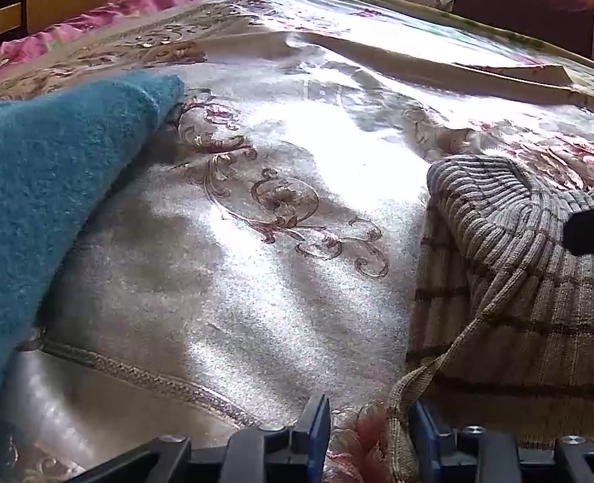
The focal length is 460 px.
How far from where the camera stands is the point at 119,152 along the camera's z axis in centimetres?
23.8

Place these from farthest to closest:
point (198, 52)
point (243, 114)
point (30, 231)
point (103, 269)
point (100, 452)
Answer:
point (198, 52)
point (243, 114)
point (103, 269)
point (30, 231)
point (100, 452)

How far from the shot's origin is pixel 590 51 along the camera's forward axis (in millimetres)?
1616

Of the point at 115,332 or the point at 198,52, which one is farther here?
the point at 198,52

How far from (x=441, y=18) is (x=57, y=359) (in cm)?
118.0

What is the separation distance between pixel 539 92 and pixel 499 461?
2.123ft

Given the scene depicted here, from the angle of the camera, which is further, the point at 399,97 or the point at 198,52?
the point at 198,52

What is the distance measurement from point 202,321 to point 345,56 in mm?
402

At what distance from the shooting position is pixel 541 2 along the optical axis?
1.608 meters

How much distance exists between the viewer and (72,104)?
0.221 metres

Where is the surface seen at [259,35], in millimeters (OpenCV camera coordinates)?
(-49, -232, 477)

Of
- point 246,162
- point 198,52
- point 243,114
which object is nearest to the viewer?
point 246,162

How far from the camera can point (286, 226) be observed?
23.8 centimetres

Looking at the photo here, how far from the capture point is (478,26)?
1.033 m

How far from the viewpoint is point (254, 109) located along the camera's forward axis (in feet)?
1.076

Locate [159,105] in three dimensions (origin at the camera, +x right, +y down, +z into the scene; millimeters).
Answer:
(-89, -87, 274)

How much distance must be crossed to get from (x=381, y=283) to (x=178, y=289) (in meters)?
0.094

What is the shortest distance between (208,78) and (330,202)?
19.3 centimetres

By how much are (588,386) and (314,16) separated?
808 mm

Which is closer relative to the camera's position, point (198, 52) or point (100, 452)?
point (100, 452)

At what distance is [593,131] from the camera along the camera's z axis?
51.7 cm

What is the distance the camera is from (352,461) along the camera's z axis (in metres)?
0.142

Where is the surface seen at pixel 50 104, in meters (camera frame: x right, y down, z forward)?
(-0.135, -0.077, 0.215)
